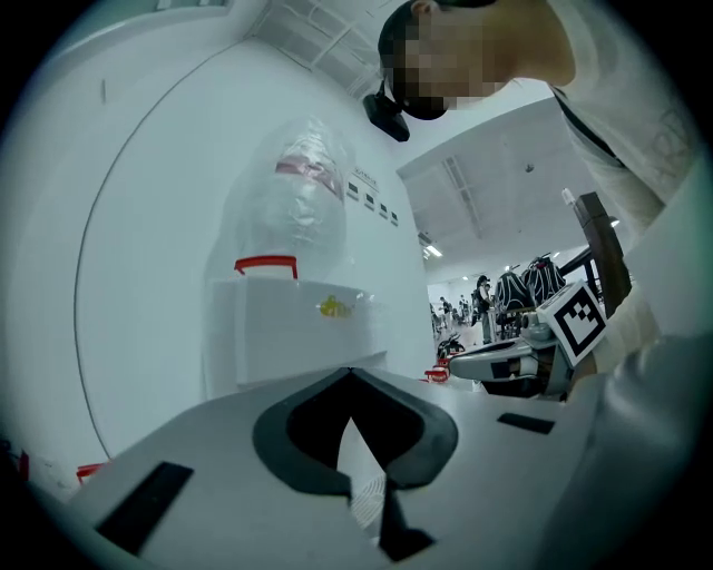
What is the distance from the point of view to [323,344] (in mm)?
200

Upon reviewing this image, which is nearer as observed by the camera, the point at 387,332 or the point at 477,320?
the point at 387,332

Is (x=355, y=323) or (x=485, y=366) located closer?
(x=485, y=366)

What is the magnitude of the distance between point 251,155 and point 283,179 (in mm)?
387

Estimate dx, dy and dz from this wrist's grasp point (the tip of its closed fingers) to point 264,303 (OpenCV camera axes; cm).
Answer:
(-10.1, -3.4, 4.9)

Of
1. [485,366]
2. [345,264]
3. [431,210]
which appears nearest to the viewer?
[485,366]

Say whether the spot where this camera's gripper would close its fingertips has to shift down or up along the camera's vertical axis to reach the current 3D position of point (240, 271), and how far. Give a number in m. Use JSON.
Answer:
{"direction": "up", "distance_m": 0.077}

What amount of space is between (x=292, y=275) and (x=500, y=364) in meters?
0.312

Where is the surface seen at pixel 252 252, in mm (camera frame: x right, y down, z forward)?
(-175, -56, 256)

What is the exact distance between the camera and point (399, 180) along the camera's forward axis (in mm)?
1455

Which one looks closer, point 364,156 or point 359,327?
point 359,327

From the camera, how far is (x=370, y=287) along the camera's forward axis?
2.555 feet

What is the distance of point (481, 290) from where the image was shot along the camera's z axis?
3.341 m

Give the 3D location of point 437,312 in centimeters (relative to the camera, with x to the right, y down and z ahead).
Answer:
(299.5, 100.9, 575.4)

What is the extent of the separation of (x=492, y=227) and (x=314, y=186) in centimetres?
632.2

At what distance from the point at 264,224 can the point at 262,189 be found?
0.076 m

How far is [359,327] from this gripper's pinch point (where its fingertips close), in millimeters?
142

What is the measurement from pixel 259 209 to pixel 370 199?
2.758ft

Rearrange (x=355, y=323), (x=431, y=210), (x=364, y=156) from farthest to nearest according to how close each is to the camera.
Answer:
(x=431, y=210)
(x=364, y=156)
(x=355, y=323)

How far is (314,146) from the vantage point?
0.315 m

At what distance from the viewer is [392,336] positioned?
833 mm

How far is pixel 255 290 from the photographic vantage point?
15.6cm

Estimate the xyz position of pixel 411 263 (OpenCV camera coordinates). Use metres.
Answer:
(0.411, -0.158, 1.188)

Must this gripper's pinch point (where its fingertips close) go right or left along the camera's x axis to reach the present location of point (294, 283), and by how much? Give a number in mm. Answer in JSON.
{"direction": "left", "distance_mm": 79}

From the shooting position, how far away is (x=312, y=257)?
0.291m

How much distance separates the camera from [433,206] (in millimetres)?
3591

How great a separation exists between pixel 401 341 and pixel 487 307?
3.445 meters
